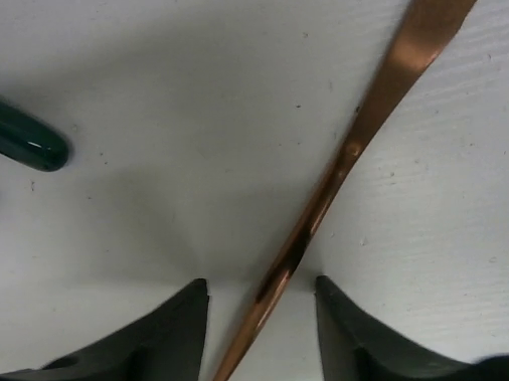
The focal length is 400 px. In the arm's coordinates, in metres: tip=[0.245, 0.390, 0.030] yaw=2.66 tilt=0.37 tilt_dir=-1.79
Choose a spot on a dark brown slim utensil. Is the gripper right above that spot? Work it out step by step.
Dark brown slim utensil: pixel (433, 19)
Going straight down, the gripper lands at: (261, 285)
Error right in the picture ~ 0.045 m
Error up in the picture ~ 0.088 m
Picture right, in the arm's axes = (cos(yaw), sin(yaw)) = (cos(2.66), sin(2.66)) = (-0.886, 0.463)
Picture up, in the arm's axes = (-sin(yaw), cos(yaw)) = (-0.463, -0.886)
Move = error right * picture right + error up * picture up = 0.045 * (-0.886, 0.463) + 0.088 * (-0.463, -0.886) = (-0.081, -0.057) m
Target = tip + move = (0.245, 0.390) + (-0.081, -0.057) = (0.164, 0.333) m
Distance to move = sqrt((-0.081)**2 + (-0.057)**2) = 0.099 m
Lined up (within 0.02 m)? 0.099 >= 0.02, so no
